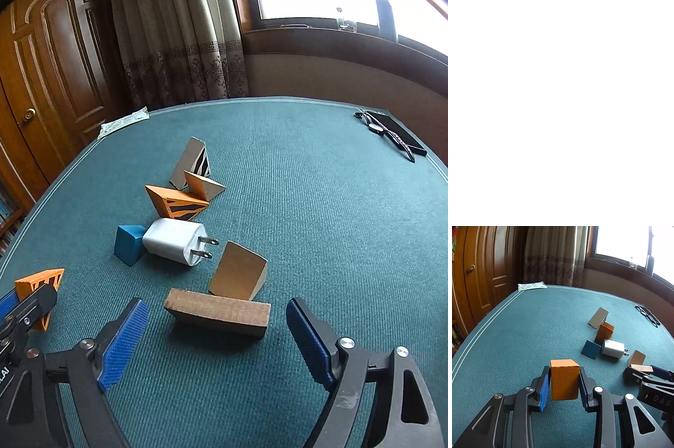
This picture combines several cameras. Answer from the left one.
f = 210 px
the brown block located at (217, 312)–the surface at (186, 339) distance (cm)	3.8
the surface at (186, 339) depth (cm)	12.0
the brown block located at (217, 312) range from camera (cm)	10.5
